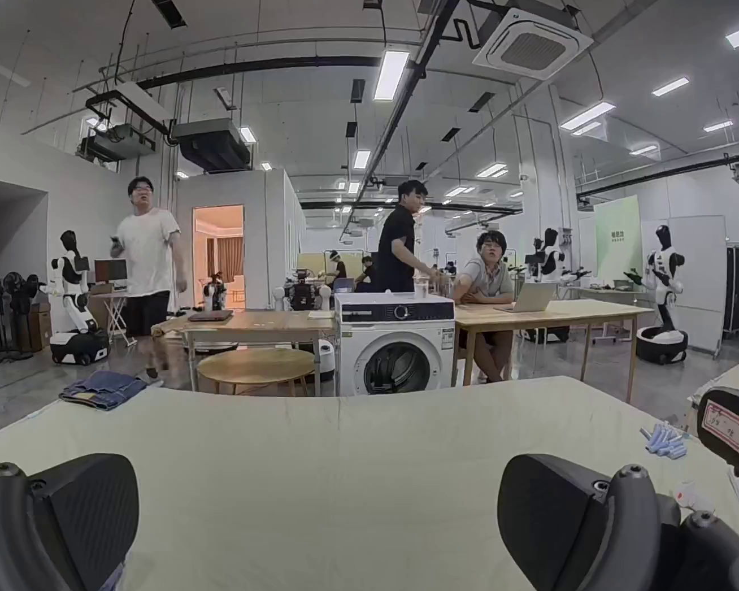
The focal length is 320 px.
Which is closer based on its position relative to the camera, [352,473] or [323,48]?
[352,473]

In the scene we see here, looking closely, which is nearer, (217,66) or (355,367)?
(355,367)

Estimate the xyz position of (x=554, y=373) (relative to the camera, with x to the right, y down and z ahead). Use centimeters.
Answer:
(189.4, 75.9, 290.3)

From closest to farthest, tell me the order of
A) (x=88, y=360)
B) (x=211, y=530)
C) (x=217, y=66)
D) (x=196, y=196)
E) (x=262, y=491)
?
1. (x=211, y=530)
2. (x=262, y=491)
3. (x=88, y=360)
4. (x=217, y=66)
5. (x=196, y=196)

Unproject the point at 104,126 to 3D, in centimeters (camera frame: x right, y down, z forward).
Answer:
(-429.6, -293.4, 364.0)

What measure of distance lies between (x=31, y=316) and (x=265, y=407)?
174.80 inches

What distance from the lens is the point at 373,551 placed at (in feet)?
1.325

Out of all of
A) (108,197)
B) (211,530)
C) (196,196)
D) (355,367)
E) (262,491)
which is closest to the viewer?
(211,530)

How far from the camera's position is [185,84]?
4.876 metres

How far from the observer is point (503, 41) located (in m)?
2.417

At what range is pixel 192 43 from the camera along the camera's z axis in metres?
3.647

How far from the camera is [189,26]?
3.412 metres

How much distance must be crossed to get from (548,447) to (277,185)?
6.398 meters

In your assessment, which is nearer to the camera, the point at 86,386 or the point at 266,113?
the point at 86,386

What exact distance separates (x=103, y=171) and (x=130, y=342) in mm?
3239

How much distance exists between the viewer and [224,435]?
73.2 cm

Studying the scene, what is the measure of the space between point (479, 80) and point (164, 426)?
8.024 metres

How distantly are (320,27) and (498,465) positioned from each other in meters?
5.649

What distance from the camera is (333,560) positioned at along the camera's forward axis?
1.242 ft

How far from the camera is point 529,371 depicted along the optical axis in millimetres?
3011

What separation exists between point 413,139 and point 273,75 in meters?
4.764

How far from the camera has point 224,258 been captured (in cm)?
645.3

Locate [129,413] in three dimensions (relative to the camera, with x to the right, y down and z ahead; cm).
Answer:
(-70.9, 36.6, 74.1)
